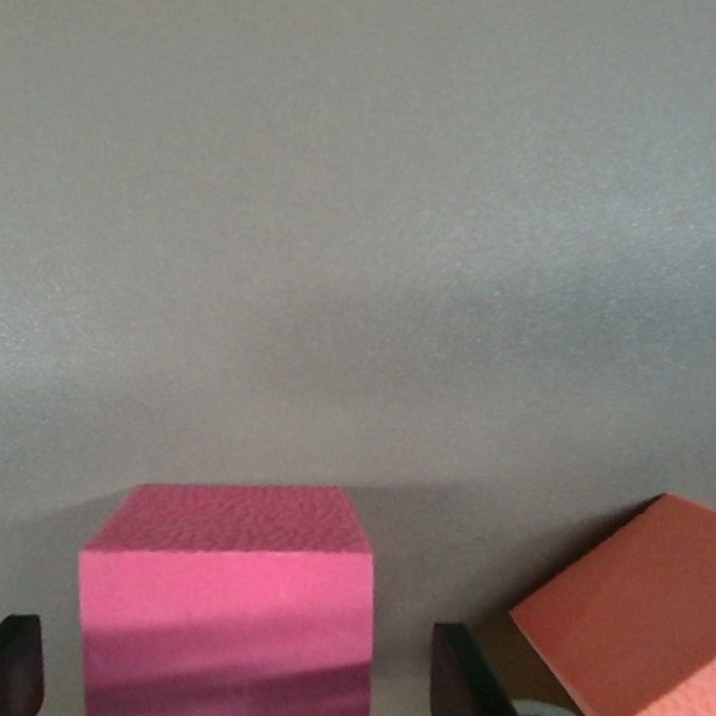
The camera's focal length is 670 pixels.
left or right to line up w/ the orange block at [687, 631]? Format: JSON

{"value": "right"}

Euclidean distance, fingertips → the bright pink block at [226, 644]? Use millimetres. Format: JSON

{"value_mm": 33}

